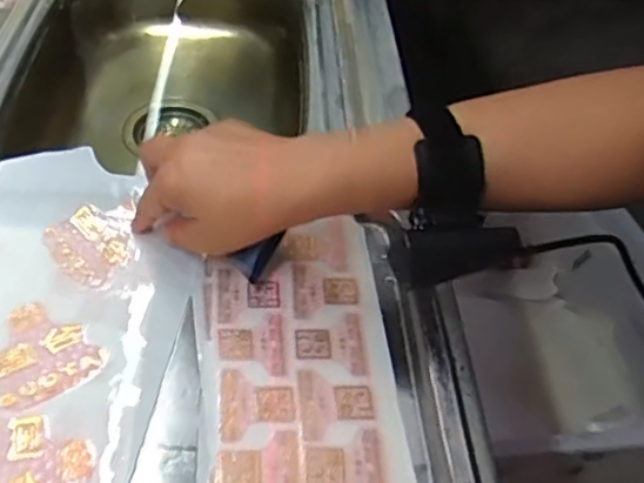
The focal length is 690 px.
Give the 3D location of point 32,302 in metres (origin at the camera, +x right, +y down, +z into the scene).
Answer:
(-0.199, 0.042, 0.455)

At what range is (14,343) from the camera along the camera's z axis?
1.414 ft

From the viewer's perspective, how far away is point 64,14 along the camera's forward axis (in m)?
0.788

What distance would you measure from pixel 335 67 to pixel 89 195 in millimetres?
285

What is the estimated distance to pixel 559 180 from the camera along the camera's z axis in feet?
1.379

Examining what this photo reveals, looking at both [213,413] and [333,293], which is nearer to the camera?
[213,413]

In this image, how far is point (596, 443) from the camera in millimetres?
946

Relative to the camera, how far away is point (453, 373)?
434 millimetres

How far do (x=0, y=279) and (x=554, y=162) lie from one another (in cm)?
36.4

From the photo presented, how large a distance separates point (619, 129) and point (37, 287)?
374 millimetres

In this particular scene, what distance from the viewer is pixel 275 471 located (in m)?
0.396

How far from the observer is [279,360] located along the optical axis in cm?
44.5

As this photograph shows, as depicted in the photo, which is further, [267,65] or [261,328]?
[267,65]

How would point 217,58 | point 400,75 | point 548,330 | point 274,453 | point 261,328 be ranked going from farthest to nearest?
1. point 548,330
2. point 217,58
3. point 400,75
4. point 261,328
5. point 274,453

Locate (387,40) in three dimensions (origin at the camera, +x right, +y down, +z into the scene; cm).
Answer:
(6.5, -21.0, 72.5)

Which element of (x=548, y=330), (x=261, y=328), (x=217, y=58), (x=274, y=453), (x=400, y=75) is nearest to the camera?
(x=274, y=453)

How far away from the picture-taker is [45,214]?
50.0 cm

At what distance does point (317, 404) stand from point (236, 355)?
0.059 metres

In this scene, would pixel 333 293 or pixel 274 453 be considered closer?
pixel 274 453

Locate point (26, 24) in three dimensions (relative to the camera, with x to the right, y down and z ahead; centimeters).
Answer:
(-32.3, -23.9, 70.2)

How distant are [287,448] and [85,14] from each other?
71.4cm

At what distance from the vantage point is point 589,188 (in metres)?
0.421

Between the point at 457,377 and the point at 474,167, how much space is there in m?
0.127
